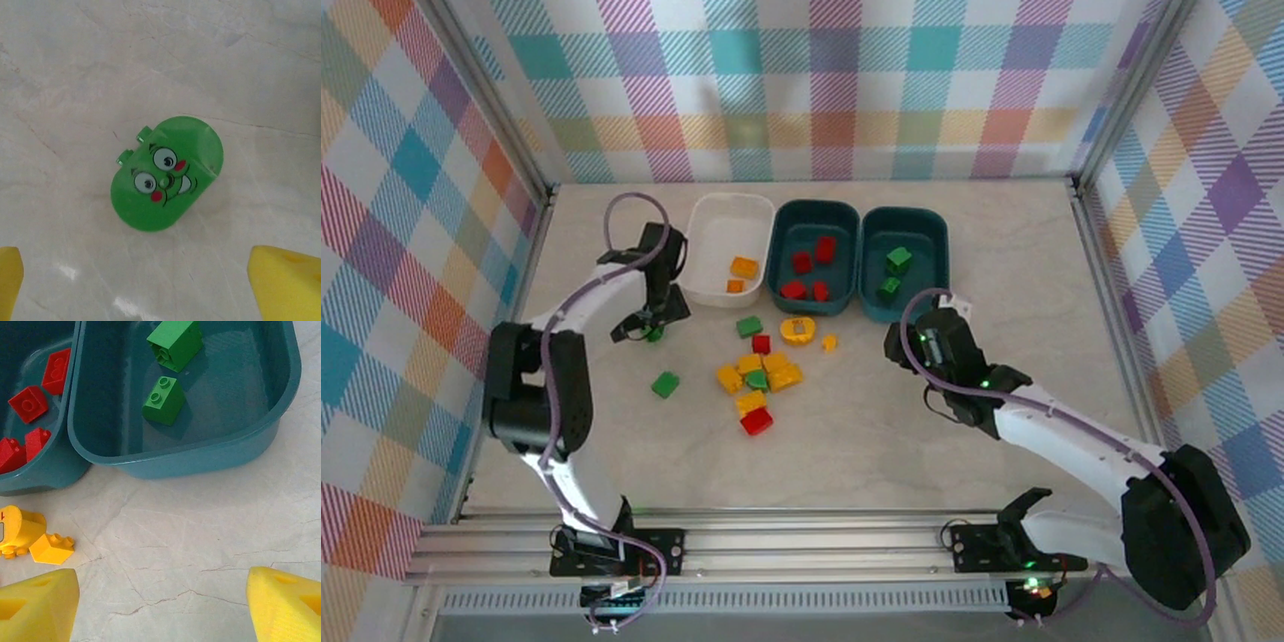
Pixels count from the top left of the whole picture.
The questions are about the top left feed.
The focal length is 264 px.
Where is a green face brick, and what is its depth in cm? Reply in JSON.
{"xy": [166, 174], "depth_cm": 12.7}
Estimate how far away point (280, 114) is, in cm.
14.9
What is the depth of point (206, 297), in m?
0.159
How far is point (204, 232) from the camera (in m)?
0.158
